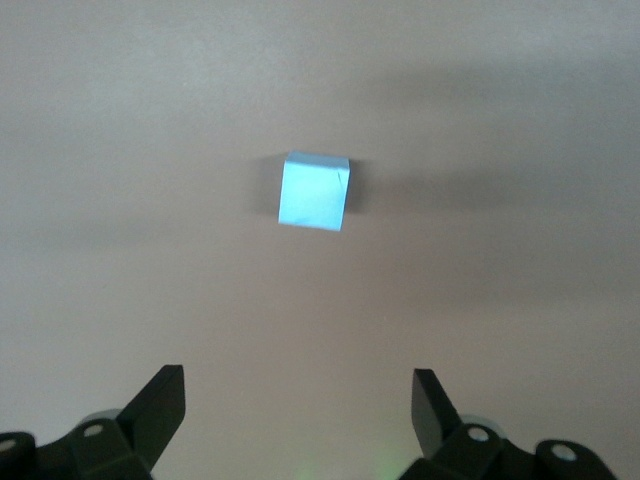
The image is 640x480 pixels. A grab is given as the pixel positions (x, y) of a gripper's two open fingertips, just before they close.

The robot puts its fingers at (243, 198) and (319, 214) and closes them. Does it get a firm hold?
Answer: No

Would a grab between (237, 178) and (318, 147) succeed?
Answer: No

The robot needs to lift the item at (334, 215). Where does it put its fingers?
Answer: [[274, 183], [355, 193]]

